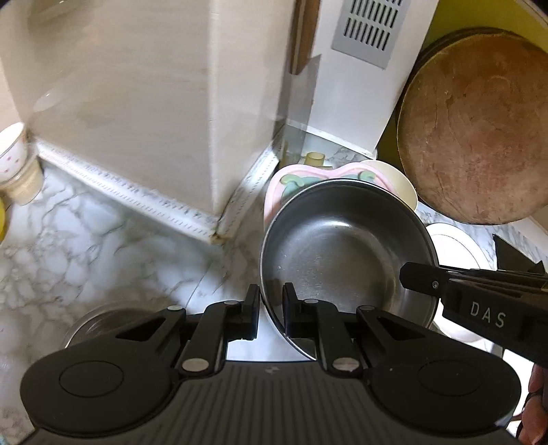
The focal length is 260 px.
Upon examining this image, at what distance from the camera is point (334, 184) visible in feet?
0.531

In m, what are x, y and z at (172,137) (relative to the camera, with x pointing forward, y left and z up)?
(0.186, 0.078, 0.072)

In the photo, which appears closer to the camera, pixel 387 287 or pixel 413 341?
pixel 413 341

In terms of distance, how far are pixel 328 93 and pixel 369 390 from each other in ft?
1.254

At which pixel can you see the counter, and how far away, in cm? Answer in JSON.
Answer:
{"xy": [103, 233], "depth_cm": 30.5}

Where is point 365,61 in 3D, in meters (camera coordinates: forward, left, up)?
(0.278, -0.130, 0.226)

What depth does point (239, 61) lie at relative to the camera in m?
0.152

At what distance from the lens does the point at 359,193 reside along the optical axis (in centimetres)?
16.6

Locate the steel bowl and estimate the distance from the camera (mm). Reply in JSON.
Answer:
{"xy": [346, 246], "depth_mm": 180}

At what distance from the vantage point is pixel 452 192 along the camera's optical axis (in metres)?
0.370

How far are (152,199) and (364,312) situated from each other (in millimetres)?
261

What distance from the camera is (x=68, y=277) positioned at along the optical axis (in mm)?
260

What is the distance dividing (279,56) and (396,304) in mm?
245

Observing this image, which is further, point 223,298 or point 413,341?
point 223,298

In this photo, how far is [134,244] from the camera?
304 millimetres

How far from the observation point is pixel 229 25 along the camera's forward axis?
0.384 feet

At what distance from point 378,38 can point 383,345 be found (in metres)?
0.350

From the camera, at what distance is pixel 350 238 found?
18.2 centimetres

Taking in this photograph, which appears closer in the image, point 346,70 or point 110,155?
point 110,155
